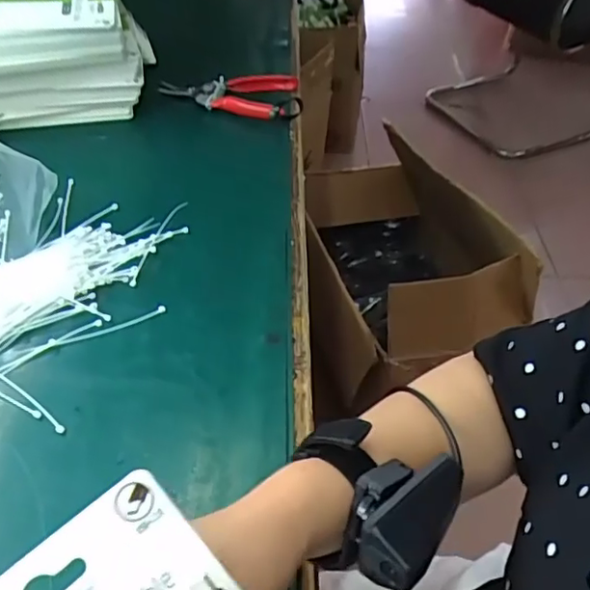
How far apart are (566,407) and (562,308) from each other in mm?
1599

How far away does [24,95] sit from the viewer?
1.983 ft

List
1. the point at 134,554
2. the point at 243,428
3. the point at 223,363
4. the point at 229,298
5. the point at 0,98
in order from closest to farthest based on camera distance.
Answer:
the point at 134,554
the point at 243,428
the point at 223,363
the point at 229,298
the point at 0,98

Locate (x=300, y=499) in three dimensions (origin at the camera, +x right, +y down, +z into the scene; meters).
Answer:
(0.002, 0.096, 0.276)

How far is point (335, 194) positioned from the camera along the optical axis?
135.3 centimetres

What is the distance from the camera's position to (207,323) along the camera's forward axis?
1.491ft

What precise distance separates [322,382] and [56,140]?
663 millimetres

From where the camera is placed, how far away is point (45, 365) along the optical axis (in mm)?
418

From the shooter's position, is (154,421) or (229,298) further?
(229,298)

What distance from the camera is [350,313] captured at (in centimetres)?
110.6

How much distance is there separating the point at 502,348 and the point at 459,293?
0.625m

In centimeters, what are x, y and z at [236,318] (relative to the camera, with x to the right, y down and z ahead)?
(-4.5, 1.8, 45.8)

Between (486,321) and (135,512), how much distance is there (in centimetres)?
89.9

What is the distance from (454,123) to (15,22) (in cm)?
193.8

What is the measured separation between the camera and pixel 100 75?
1.993 feet

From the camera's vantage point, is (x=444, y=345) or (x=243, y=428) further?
(x=444, y=345)

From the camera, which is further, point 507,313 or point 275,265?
point 507,313

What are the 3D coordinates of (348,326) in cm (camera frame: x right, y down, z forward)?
(10.0, 5.9, 110.3)

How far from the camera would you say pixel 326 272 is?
1109 millimetres

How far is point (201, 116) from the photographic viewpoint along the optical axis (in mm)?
669

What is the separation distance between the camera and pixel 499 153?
85.44 inches

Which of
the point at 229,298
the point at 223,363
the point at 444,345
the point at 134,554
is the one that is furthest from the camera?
the point at 444,345

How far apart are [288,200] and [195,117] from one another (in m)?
0.184
